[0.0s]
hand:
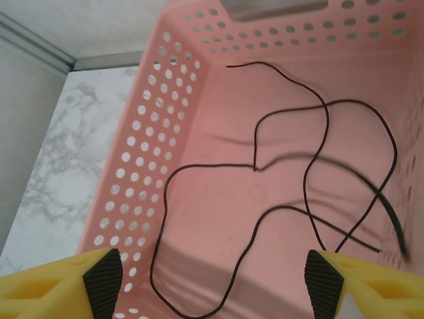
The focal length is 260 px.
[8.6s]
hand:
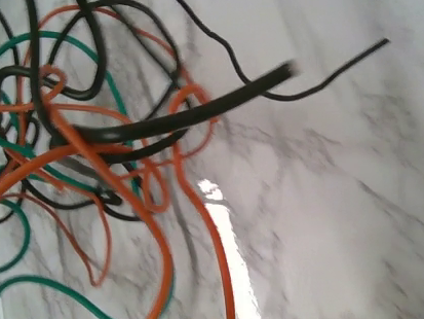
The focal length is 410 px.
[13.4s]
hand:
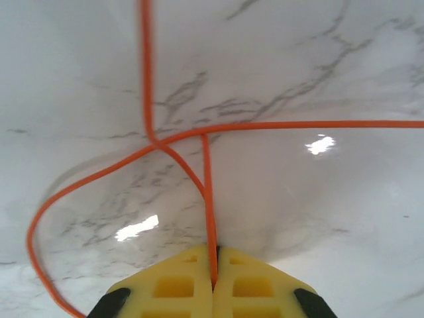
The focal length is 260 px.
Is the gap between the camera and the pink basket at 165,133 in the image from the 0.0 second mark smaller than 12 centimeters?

no

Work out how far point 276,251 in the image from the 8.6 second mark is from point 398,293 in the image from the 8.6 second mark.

4.4 centimeters

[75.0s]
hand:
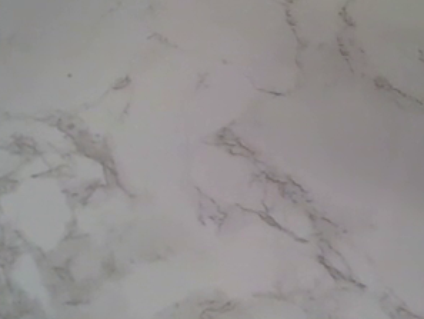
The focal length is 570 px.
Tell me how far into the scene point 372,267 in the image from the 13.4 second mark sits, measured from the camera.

9.7 centimeters

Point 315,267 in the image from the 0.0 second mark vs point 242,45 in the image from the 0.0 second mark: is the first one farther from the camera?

no

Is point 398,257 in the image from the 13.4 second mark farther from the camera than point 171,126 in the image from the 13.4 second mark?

yes

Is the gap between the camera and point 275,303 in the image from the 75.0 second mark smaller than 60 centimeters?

yes

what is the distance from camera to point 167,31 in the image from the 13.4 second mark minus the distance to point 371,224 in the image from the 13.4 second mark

-2.4 centimeters

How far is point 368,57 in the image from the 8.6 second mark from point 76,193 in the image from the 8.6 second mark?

14.6 centimeters

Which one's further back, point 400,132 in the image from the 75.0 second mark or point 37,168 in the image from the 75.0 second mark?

point 37,168 in the image from the 75.0 second mark

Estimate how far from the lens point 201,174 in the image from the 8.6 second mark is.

17.1 centimeters

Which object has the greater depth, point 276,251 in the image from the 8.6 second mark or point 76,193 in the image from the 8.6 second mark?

point 76,193 in the image from the 8.6 second mark

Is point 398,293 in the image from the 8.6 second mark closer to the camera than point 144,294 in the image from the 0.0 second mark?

yes

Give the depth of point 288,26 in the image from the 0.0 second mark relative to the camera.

20.8 centimeters

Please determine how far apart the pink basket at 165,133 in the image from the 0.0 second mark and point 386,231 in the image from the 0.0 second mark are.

19.8 centimeters

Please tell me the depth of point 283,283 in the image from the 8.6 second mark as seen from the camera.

14.7 centimeters

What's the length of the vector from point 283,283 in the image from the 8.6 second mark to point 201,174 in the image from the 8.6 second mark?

5.6 centimeters

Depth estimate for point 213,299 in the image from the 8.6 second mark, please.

15.9 centimeters

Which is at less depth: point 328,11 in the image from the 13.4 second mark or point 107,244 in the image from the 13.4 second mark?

point 328,11 in the image from the 13.4 second mark

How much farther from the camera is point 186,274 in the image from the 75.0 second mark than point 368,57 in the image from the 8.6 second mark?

17.6 centimeters

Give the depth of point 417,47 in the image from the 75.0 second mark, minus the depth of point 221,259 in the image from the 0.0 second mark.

7.6 centimeters

